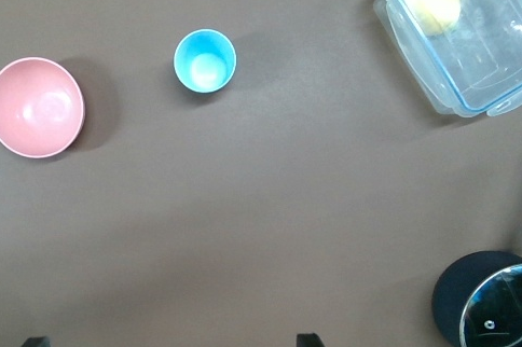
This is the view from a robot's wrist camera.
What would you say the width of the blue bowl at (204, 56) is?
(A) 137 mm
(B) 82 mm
B
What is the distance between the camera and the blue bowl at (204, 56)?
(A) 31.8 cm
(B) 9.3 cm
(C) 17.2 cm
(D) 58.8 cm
D
